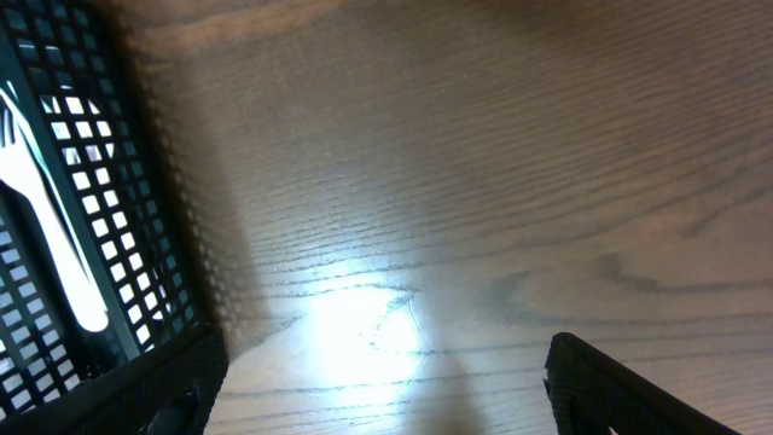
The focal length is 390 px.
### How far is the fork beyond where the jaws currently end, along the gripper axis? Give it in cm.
~17 cm

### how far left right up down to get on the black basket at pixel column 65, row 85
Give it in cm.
left 16 cm; up 5 cm

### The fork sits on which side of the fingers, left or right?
left

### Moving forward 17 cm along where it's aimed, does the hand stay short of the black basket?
no

